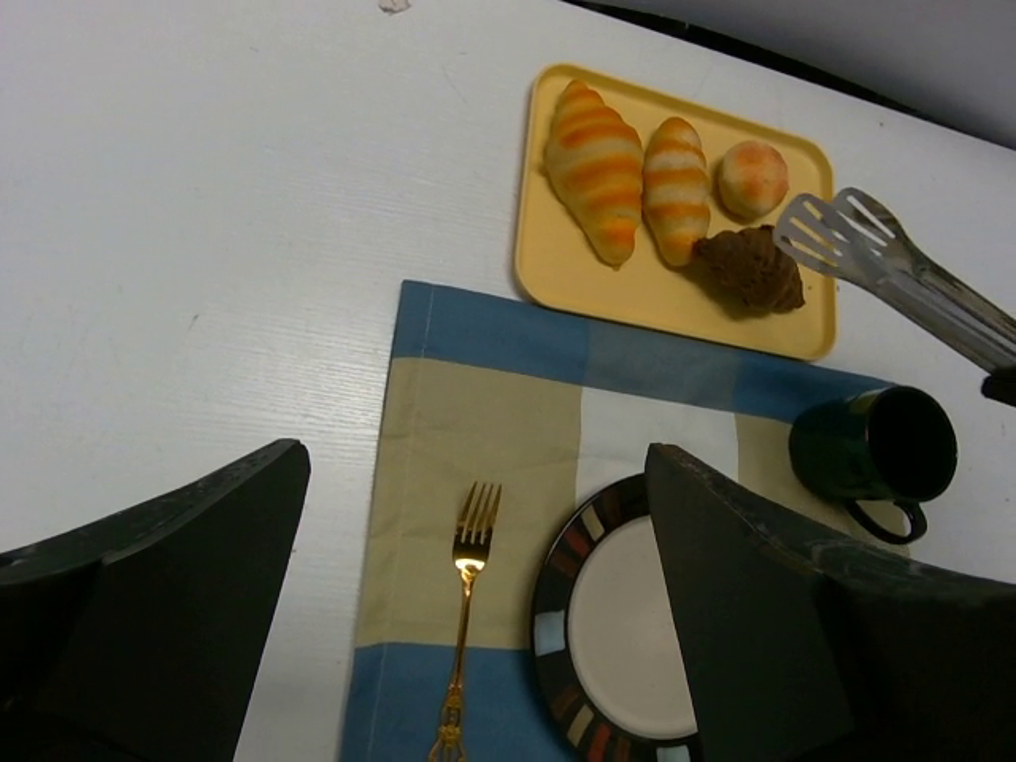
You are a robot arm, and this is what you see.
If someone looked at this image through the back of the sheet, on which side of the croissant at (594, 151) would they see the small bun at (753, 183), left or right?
left

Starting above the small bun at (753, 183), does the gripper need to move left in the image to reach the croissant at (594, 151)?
yes

